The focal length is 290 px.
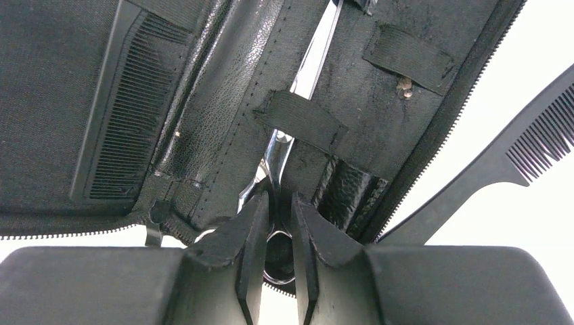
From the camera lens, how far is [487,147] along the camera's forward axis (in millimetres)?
150

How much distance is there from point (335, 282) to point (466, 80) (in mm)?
125

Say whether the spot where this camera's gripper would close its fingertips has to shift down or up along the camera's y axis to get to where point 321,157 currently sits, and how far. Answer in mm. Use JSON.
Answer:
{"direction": "up", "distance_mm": 21}

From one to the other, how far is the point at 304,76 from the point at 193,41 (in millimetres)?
53

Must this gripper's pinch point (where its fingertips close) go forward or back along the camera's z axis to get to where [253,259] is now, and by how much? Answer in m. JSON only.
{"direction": "back", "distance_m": 0.058}

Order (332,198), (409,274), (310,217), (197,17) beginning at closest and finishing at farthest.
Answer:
1. (409,274)
2. (310,217)
3. (197,17)
4. (332,198)

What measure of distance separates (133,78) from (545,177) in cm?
20.8

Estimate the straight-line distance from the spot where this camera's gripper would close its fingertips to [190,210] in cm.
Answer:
4.6

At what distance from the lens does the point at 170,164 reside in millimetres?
144

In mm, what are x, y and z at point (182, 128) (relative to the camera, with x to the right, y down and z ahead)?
(-49, -16, 141)

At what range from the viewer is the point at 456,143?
0.493 feet

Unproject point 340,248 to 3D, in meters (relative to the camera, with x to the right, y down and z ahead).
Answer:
(0.015, 0.023, 0.077)

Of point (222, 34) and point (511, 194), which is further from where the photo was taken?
point (511, 194)

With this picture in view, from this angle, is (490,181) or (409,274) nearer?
(409,274)

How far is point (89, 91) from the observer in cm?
11.4

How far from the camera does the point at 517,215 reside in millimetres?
158

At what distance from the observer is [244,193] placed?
0.15 meters

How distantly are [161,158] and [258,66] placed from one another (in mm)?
65

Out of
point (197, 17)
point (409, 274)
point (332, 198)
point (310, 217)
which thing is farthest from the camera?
point (332, 198)

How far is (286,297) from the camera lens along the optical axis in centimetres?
16.9

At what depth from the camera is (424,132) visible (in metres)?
0.14

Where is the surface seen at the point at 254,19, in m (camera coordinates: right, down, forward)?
(-0.014, -0.067, 0.137)

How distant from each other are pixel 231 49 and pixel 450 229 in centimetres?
14.9

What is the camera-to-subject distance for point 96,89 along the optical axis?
115 mm

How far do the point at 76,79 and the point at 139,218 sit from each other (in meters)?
0.07

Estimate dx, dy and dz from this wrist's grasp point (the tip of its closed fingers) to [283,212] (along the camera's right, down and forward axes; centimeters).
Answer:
(0.2, 0.7, 0.1)
